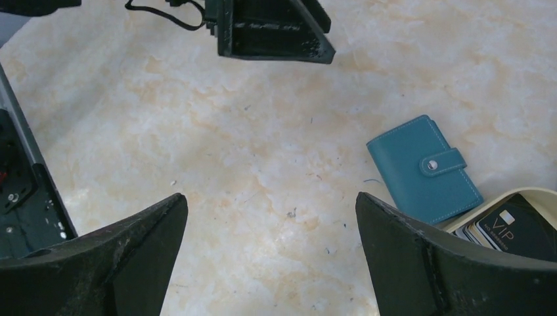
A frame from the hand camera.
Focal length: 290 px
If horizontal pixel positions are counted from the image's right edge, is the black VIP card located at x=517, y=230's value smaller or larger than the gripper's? Smaller.
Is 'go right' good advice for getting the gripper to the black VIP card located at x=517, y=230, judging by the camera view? Yes.
